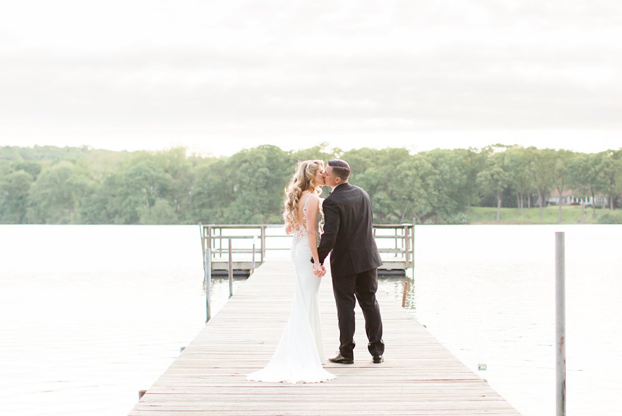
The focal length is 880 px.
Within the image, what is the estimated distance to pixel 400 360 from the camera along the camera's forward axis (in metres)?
8.95

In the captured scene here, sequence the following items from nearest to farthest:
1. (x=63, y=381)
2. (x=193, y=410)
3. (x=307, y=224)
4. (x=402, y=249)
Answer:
(x=193, y=410), (x=307, y=224), (x=63, y=381), (x=402, y=249)

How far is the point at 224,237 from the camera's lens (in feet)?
84.7

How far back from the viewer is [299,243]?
8160 millimetres

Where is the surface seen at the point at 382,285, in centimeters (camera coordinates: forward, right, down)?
(2953, 242, 260)

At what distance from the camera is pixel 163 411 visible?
21.8 feet

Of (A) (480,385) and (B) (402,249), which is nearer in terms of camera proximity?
(A) (480,385)

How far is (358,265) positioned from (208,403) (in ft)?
6.57

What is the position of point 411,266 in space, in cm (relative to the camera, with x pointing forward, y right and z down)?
(2903, 333, 193)

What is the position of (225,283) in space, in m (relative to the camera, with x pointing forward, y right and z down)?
(32.36, -3.13, 2.76)

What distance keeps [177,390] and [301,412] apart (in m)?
1.37

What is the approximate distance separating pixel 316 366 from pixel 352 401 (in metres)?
0.97

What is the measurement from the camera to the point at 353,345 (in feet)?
28.1

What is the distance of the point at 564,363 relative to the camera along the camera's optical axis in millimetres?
6588

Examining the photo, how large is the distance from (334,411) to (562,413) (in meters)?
1.67

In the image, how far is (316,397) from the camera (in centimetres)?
712

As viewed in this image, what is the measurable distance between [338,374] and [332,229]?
1.34 meters

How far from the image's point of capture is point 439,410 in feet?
21.7

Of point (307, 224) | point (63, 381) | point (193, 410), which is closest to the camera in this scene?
point (193, 410)

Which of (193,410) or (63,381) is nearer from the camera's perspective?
(193,410)

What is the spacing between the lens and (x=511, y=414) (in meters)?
6.39

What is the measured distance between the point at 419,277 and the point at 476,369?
21.0 metres

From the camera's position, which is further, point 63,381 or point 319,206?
point 63,381
